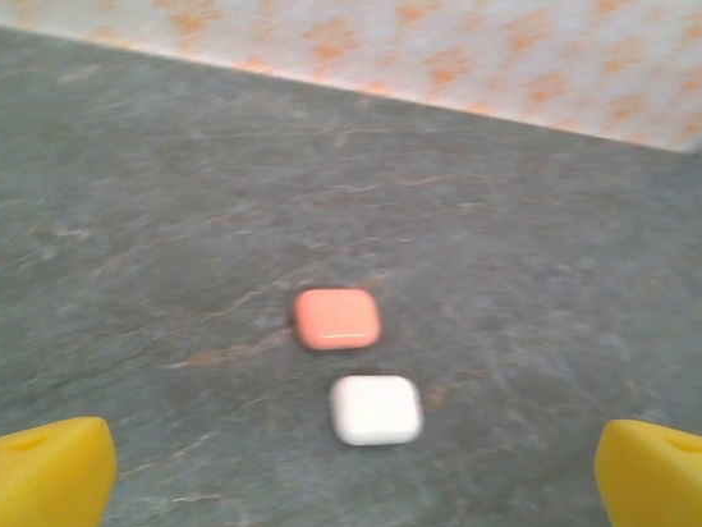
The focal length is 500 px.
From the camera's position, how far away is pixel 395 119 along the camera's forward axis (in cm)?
54.4

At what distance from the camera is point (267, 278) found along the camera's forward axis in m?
0.38

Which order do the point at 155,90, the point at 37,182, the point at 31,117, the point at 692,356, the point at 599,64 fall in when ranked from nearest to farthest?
the point at 37,182
the point at 31,117
the point at 155,90
the point at 692,356
the point at 599,64

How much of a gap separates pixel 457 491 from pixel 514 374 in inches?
4.42

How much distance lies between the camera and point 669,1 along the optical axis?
0.56m

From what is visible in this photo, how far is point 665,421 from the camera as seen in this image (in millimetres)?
430

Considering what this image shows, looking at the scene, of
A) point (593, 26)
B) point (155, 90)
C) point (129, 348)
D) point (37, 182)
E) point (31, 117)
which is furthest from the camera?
point (593, 26)

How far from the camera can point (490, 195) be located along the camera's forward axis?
526 millimetres

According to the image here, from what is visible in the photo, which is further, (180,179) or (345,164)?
(345,164)

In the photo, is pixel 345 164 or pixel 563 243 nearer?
pixel 345 164

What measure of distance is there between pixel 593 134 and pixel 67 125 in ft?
2.16

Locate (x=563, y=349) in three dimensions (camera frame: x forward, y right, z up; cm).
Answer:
(43.6, 18.4, -7.5)

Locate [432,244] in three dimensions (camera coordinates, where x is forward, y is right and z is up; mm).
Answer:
(456, 74, 17)

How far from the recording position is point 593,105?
0.67m

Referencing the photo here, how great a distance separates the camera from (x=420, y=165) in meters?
0.51

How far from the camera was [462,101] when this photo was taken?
62.2 cm

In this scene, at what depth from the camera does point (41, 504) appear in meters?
0.07

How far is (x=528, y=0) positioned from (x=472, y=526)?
503 millimetres

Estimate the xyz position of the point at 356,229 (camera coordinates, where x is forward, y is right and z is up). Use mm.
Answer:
(435, 4, 29)

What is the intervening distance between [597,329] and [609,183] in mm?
240

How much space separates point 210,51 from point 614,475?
0.53 m

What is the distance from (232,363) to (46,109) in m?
0.26

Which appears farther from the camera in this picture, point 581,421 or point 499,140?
point 499,140
